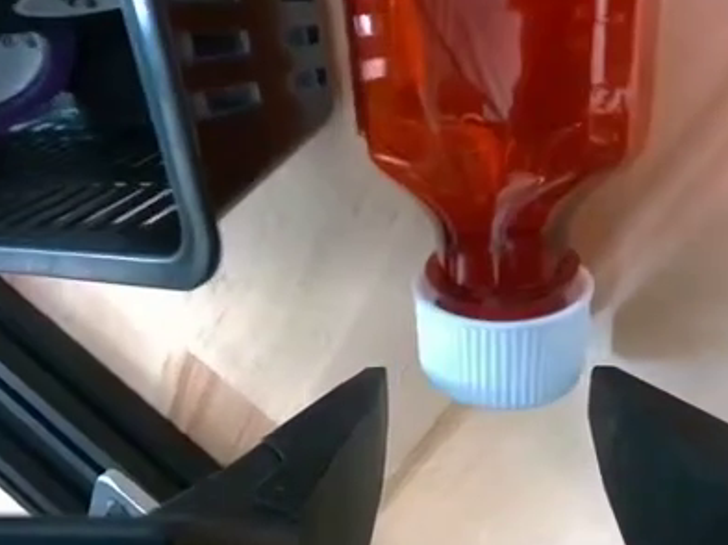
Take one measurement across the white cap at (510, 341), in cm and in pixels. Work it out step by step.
Real span ≈ 2.9 cm
Opposite edges: (418, 347), (590, 337)
Apparent span = √((590 − 418)² + (347 − 337)²) = 172 px
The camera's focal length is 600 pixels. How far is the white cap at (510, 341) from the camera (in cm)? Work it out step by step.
Depth = focal length × real span ÷ apparent span = 600 × 2.9 ÷ 172 = 10.1 cm
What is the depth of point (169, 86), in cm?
6.7
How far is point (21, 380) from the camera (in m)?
0.182
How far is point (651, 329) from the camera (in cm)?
11.5
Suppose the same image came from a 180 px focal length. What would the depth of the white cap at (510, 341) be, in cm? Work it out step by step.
Depth = focal length × real span ÷ apparent span = 180 × 2.9 ÷ 172 = 3.0 cm
